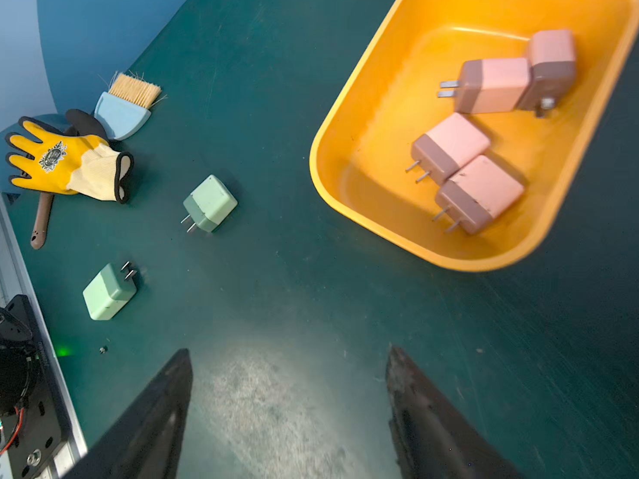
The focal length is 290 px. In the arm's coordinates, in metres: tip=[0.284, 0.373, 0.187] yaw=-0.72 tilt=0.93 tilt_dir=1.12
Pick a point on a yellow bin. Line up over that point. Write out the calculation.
Yellow bin: at (451, 15)
Spot straight below the gripper: (356, 359)
Error right in the picture ≈ 0.126 m
Error up in the picture ≈ 0.295 m
Picture right, in the arm's axes = (cos(yaw), sin(yaw)) = (cos(-0.72), sin(-0.72)) = (0.752, -0.659)
Picture up, in the arm's axes = (-sin(yaw), cos(yaw)) = (0.659, 0.752)
Move = error right × picture right + error up × picture up = 0.126 × (0.752, -0.659) + 0.295 × (0.659, 0.752) = (0.289, 0.139) m
Goal = tip + move = (0.284, 0.373) + (0.289, 0.139) = (0.573, 0.512) m
Length of the move = √(0.289² + 0.139²) = 0.321 m
Lined up already (within 0.02 m)? 0.321 ≥ 0.02, so no
